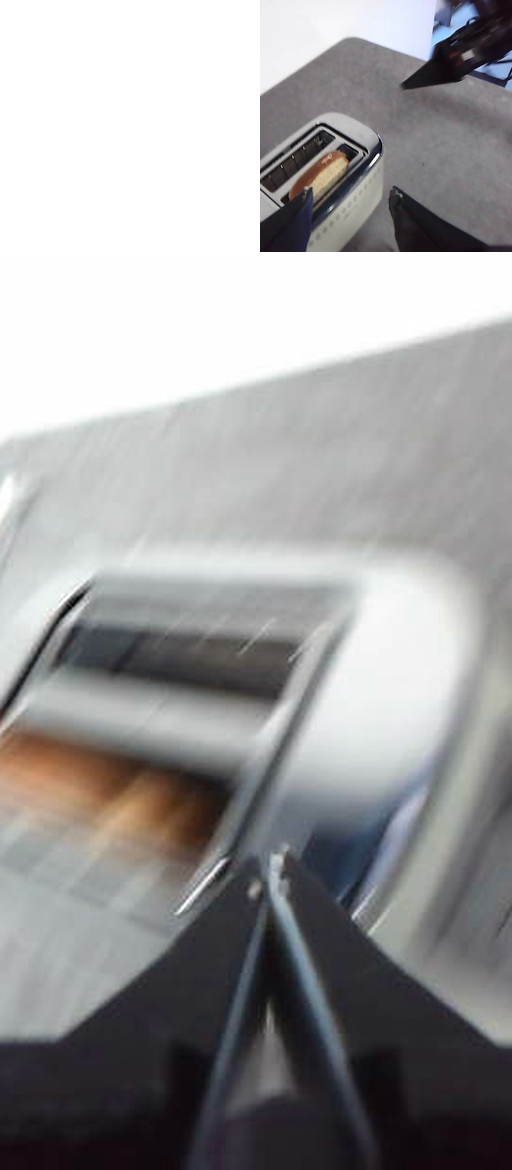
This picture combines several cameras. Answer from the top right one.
does the toaster near (354, 195) fall within 60 centimetres of gripper tips
Answer yes or no.

Yes.

how far from the bread near (320, 173) are the gripper tips right now
I need it in cm. Round it. Write numbers in words.

Twenty-four centimetres.

